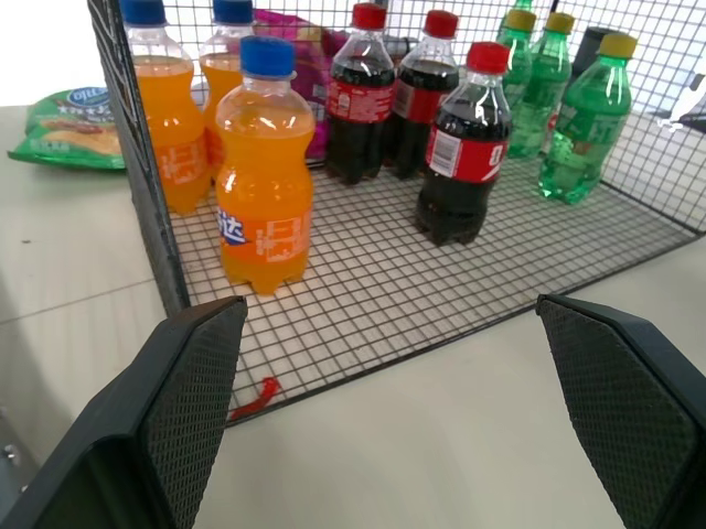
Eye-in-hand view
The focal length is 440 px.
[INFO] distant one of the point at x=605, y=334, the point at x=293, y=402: the point at x=293, y=402
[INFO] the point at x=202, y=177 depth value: 35.7 cm
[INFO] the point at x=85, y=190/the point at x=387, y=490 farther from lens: the point at x=85, y=190
